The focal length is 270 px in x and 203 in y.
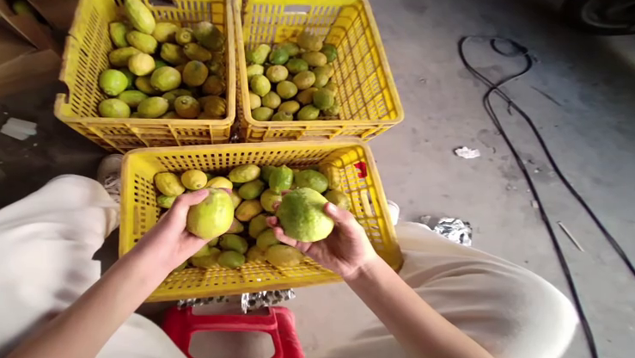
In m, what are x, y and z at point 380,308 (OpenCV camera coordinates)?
(0.061, 0.179, 0.308)

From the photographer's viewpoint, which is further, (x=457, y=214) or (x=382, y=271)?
(x=457, y=214)

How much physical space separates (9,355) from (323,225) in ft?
1.037

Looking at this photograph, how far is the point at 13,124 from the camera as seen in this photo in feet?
1.863

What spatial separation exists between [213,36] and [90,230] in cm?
63.8

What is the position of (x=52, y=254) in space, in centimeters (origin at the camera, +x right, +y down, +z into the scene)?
(-28.6, 11.0, 23.1)

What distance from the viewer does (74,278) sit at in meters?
0.245

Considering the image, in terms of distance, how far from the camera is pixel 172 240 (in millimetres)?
250

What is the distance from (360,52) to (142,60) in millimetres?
561

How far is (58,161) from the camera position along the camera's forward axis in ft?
1.972

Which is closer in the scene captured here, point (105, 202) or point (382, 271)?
point (382, 271)

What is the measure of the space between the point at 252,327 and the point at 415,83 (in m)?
1.085

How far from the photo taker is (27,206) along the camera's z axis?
273 mm

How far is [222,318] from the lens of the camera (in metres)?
0.572

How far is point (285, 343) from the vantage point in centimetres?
52.1

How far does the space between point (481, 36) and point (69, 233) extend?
1577mm

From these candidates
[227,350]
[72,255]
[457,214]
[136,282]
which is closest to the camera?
[136,282]

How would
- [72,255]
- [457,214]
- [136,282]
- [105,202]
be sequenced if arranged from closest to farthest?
1. [136,282]
2. [72,255]
3. [105,202]
4. [457,214]

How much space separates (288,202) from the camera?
0.958ft

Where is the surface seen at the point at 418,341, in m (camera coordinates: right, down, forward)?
(0.093, 0.210, 0.298)

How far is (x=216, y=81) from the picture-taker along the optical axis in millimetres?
652

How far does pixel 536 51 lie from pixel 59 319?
5.659 ft

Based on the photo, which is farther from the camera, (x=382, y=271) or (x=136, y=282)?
(x=382, y=271)
